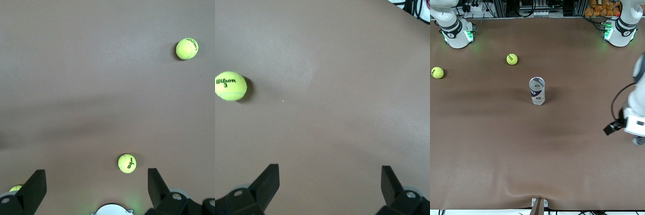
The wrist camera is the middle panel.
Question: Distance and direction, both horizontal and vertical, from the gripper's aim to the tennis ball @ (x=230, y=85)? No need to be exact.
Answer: Left 0.24 m; up 0.10 m

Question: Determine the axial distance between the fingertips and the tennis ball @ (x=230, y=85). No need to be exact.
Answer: 0.23 m

